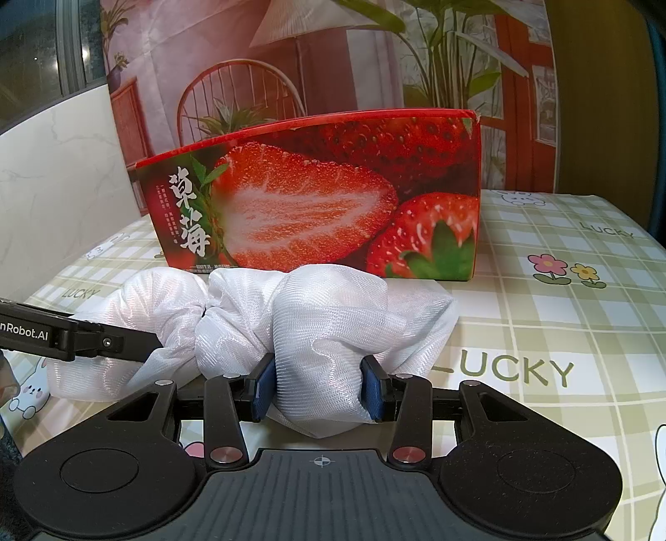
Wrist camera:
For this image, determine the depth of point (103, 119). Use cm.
Around 86.0 cm
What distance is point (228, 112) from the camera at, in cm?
Around 65.6 cm
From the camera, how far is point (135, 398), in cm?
Around 7.4 cm
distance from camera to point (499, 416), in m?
Around 0.069 m
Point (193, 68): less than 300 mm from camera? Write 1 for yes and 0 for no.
0
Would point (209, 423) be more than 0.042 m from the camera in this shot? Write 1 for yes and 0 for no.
1
